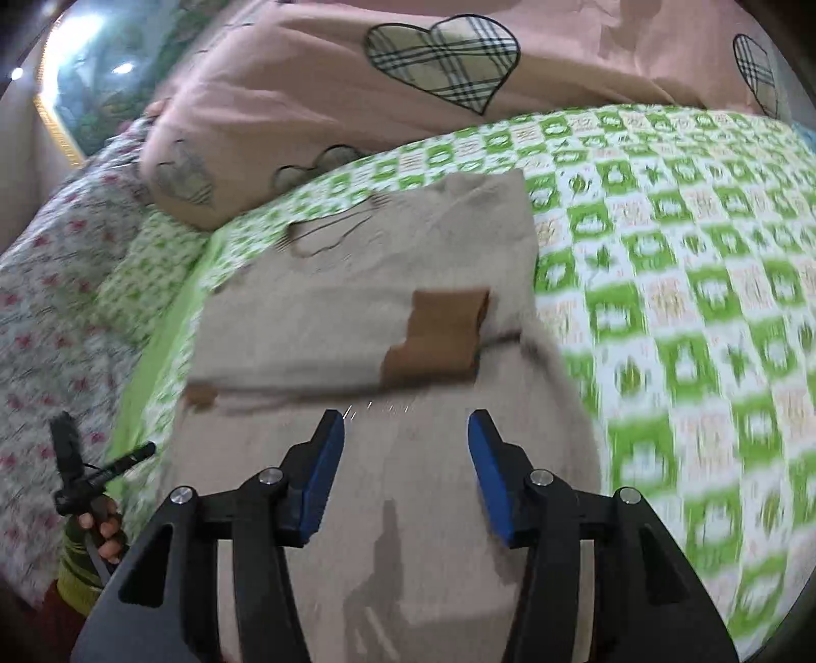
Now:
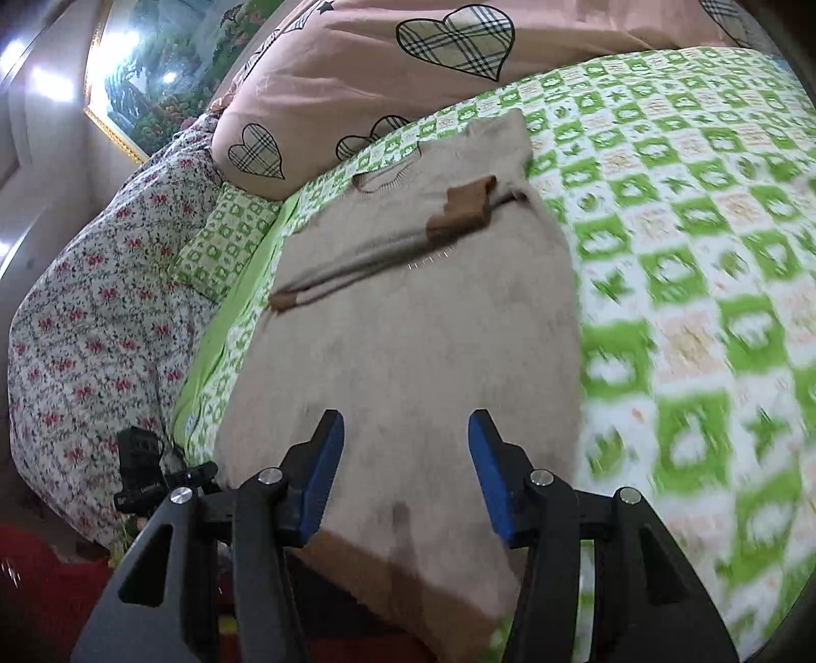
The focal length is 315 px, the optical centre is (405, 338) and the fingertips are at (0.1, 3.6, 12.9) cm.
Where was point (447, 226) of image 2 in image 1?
[413, 371]
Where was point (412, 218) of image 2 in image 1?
[361, 333]
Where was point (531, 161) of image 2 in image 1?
[538, 263]
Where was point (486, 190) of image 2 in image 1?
[474, 319]
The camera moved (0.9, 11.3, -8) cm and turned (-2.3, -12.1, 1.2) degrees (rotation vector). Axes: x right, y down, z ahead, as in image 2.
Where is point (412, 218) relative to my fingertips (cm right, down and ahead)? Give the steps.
In image 1: (361, 333)
Lens distortion: small
Without the rotation = (361, 333) rotated by (2.3, 12.1, -1.2) degrees = (428, 321)
Parallax in y = 321 - 218 = 103 px
Pixels from centre = 321 - 338 = -17 px
Depth = (focal length * move down - pixels from centre * move ahead) / parallax = (315 * 11.3 - (-17) * (-8)) / 103 = (3559.5 - 136) / 103 = 3423.5 / 103 = 33.2 cm
Right of the camera ~ 0.8 cm
Down from the camera ~ -13.3 cm
Offset = (right, down, depth) - fingertips = (0.8, -13.3, 33.2) - (0.1, 3.6, 12.9) = (0.7, -16.9, 20.3) cm
Between the fingers? no
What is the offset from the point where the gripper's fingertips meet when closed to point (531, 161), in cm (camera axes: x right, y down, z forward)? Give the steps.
In image 1: (538, 263)
Lens distortion: too large to triangulate
Depth by eye ~ 24.8 cm
Right of the camera ~ 12.1 cm
Down from the camera ~ -16.9 cm
Offset = (right, down, depth) - fingertips = (12.1, -16.9, 24.8) - (0.1, 3.6, 12.9) = (12.0, -20.5, 11.9) cm
Between the fingers? no
